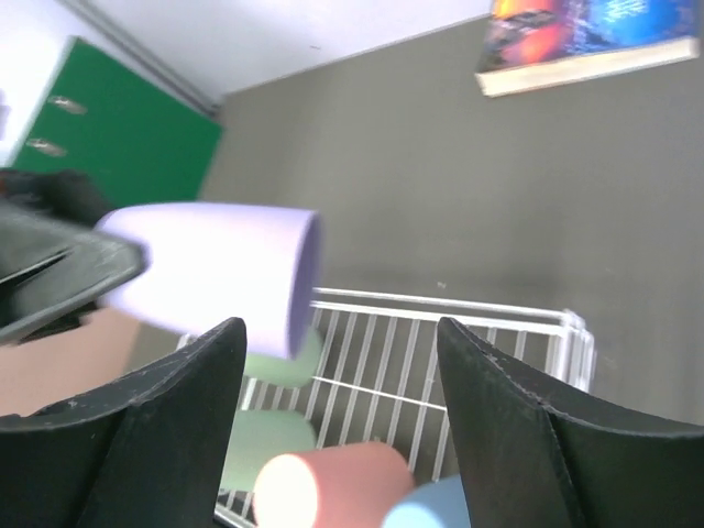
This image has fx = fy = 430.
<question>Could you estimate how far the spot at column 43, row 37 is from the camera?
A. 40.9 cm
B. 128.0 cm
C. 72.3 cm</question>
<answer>C</answer>
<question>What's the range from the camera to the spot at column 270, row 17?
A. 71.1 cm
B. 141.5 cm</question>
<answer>A</answer>
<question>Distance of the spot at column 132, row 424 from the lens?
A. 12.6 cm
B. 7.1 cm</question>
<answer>B</answer>
